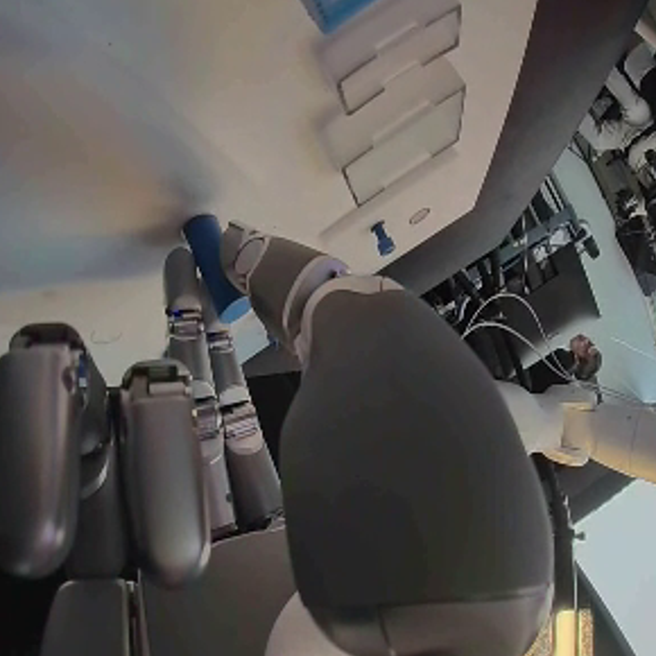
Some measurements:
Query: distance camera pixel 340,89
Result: 101 millimetres
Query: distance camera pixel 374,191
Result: 160 millimetres
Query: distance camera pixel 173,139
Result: 94 millimetres
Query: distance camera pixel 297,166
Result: 144 millimetres
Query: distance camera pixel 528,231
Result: 1260 millimetres
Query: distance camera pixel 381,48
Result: 93 millimetres
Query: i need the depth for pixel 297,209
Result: 174 millimetres
